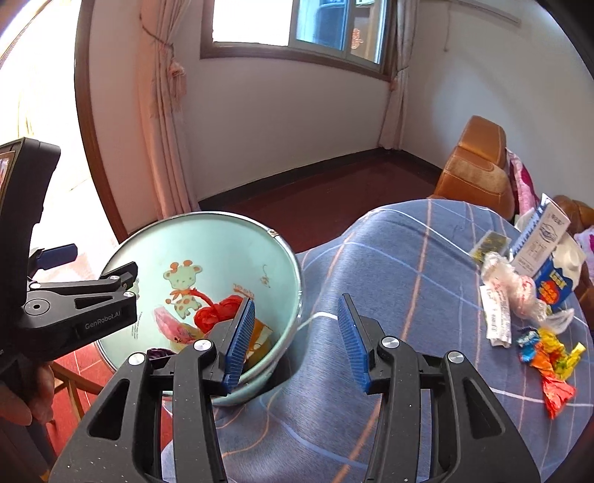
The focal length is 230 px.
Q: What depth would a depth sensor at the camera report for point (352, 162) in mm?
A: 2013
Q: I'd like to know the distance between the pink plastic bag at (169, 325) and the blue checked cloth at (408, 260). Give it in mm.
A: 312
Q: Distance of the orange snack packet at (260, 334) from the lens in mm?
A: 224
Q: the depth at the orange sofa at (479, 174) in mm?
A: 772
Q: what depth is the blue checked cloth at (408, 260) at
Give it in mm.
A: 224
